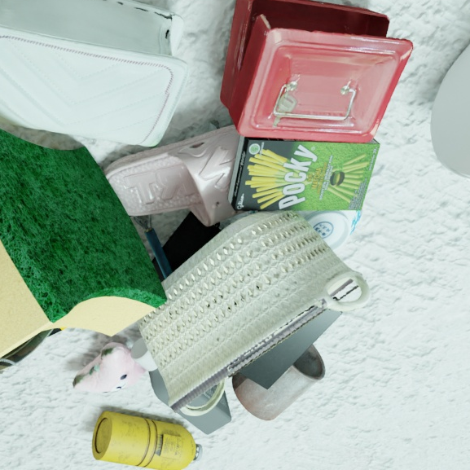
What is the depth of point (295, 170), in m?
0.769
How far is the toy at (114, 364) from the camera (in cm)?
101.9
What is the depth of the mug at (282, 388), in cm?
106.8
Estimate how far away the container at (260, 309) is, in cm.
82.3
